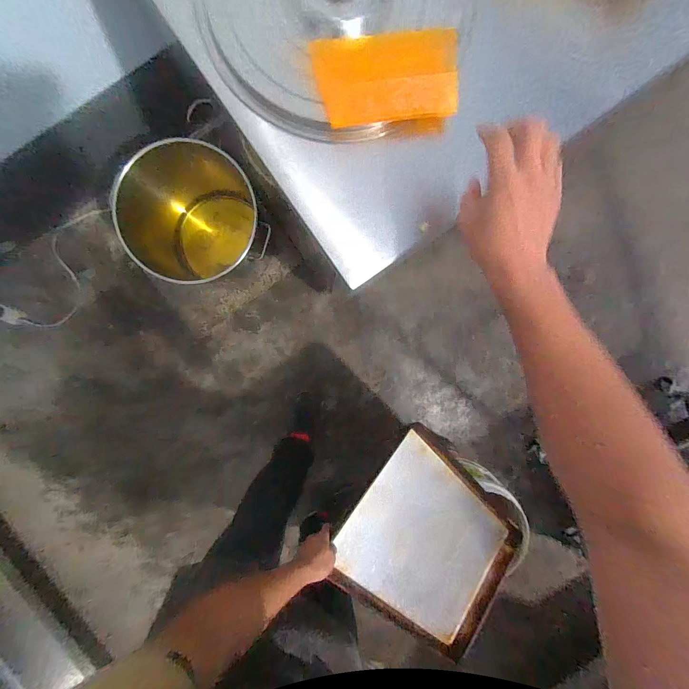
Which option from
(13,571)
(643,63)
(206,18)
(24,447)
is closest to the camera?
(206,18)

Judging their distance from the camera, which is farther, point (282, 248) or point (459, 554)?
point (282, 248)

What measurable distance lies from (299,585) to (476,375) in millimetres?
1005

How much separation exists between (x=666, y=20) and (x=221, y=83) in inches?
25.09

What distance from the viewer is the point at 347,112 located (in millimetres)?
433

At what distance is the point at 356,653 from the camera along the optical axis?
0.632 m

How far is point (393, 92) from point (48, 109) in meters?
1.041

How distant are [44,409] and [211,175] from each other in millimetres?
1108

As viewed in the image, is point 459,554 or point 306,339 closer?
point 459,554

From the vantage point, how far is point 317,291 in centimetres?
126.2

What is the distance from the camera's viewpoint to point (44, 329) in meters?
1.210

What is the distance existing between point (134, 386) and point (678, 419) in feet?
7.399

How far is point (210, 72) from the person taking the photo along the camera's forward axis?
430mm

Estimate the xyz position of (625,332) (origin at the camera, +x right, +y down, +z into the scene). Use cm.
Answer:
(118.4, -4.9, 136.4)

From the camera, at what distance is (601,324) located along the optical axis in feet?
4.747

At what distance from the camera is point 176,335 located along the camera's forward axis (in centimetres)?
130.0

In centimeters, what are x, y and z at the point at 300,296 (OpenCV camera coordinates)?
(-17.1, -19.0, 127.1)

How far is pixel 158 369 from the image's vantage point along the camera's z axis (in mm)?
1330

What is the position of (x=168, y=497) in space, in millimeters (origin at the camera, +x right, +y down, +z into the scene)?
(-732, 637, 1347)

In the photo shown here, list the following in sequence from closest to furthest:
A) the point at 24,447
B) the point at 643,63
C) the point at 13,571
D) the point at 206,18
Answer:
the point at 206,18, the point at 643,63, the point at 13,571, the point at 24,447

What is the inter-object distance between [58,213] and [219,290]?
1.857 ft

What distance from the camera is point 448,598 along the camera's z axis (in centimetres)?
92.1

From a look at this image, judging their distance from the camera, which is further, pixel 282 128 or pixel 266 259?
pixel 266 259
